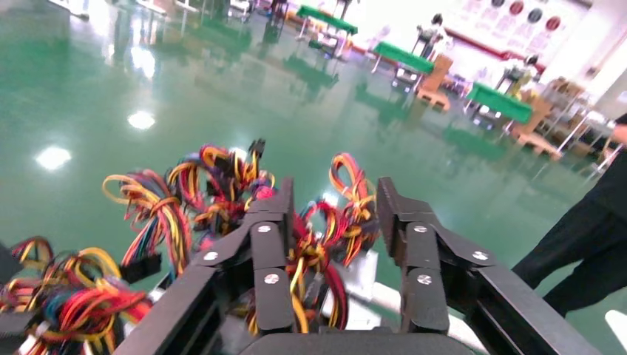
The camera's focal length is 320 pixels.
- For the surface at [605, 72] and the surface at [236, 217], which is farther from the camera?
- the surface at [605, 72]
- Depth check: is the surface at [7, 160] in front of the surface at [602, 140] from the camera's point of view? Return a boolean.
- true
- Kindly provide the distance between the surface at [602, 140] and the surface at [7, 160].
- 6.36 m
